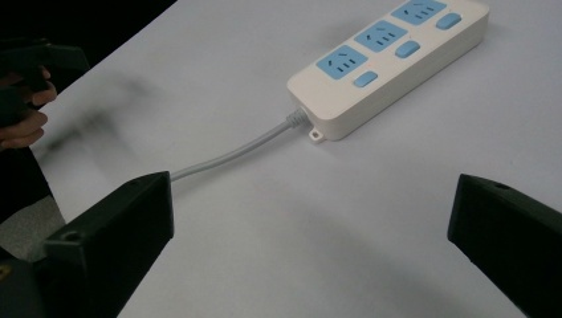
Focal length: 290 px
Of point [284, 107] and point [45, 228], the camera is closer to point [284, 107].
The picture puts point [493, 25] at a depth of 25 centimetres.
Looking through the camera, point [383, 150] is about 22 centimetres away.
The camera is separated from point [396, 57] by 23 centimetres.
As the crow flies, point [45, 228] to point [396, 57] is 166 centimetres.
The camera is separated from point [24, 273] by 5 centimetres.
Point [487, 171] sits 18 centimetres from the camera.
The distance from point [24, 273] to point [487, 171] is 22 centimetres.
